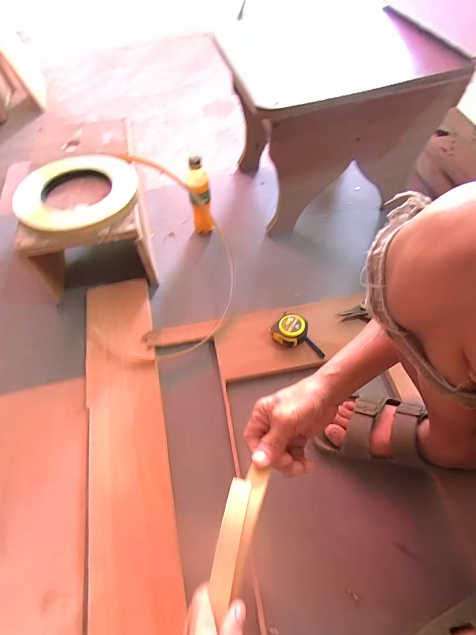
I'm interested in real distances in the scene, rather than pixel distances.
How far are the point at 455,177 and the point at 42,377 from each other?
1150 mm

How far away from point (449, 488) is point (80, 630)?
0.58 metres

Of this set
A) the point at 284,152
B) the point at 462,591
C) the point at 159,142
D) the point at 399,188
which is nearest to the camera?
the point at 462,591

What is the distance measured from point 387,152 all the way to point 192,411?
701 mm

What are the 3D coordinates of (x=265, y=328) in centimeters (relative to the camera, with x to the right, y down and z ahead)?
(5.6, 2.6, 68.6)

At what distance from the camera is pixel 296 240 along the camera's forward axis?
0.84 meters

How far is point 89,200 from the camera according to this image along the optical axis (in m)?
0.70

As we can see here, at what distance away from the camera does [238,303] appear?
698mm

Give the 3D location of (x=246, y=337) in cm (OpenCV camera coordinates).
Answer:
(1.6, 4.3, 67.0)

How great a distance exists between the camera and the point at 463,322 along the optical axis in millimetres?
199

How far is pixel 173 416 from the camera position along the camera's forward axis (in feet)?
1.95

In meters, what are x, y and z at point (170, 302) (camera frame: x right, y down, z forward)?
(-0.164, -0.034, 0.777)

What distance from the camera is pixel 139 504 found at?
20.16 inches

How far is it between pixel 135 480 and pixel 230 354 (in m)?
0.28

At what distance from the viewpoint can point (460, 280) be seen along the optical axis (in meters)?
0.18

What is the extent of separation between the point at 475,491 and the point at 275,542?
30.2cm

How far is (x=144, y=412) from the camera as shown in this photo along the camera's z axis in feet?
1.96

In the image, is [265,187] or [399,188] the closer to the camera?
[399,188]

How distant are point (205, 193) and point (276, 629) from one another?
0.82 meters

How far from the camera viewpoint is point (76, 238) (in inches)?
25.26

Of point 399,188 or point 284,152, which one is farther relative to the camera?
point 399,188

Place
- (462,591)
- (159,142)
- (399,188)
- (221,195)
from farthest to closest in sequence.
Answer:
(159,142)
(221,195)
(399,188)
(462,591)

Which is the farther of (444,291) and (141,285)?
(141,285)
